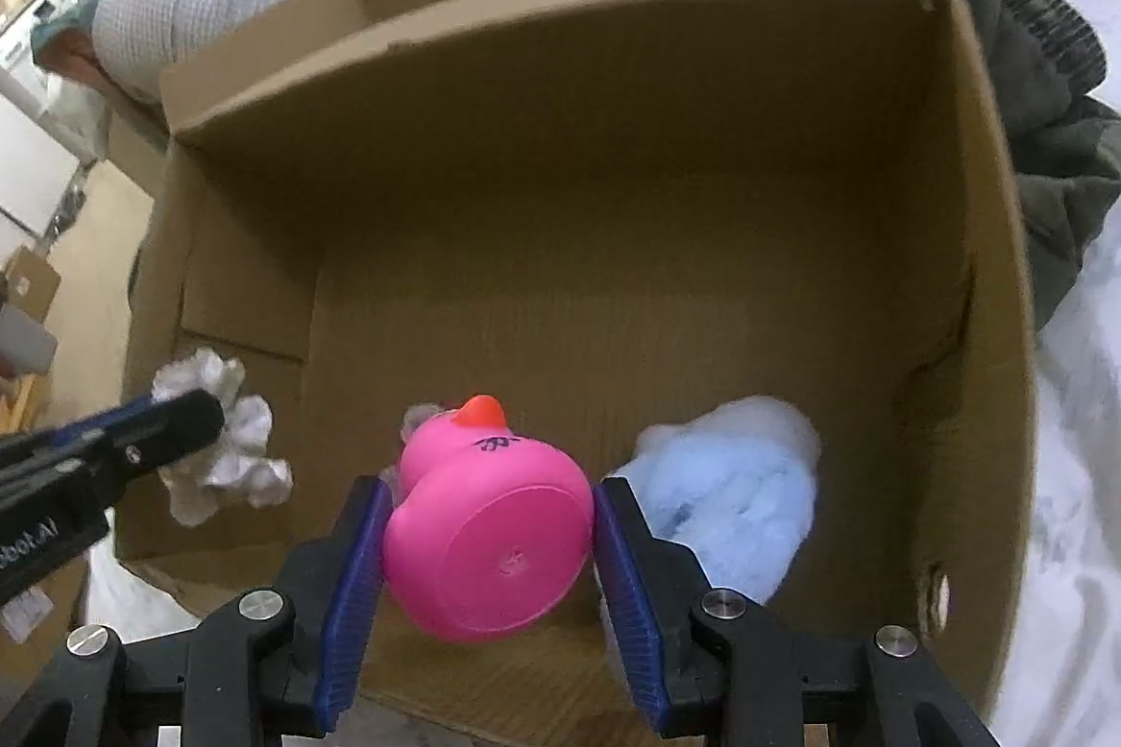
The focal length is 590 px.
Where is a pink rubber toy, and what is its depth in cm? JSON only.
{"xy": [485, 543], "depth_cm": 10.2}
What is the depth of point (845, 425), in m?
0.177
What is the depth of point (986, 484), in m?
0.096
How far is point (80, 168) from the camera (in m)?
2.225
